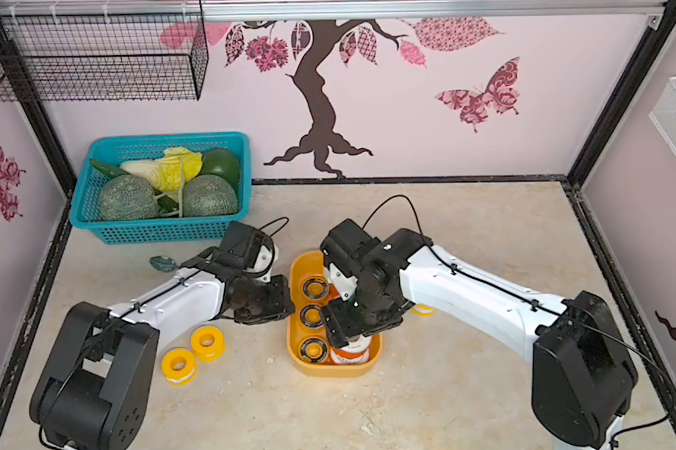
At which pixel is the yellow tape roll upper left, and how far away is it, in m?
(209, 343), 0.959 m
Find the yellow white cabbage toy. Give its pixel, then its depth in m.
(167, 174), 1.131 m
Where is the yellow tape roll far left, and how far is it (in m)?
(178, 367), 0.933 m
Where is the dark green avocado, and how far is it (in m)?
(223, 161), 1.158 m
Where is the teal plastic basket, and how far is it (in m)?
(90, 221), 1.087 m
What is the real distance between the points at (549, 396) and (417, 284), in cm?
17.8
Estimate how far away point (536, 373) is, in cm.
50.9
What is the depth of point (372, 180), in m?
1.268
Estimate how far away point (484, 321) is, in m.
0.566
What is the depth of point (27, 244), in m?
1.064
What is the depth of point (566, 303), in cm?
52.8
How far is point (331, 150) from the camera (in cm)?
122.8
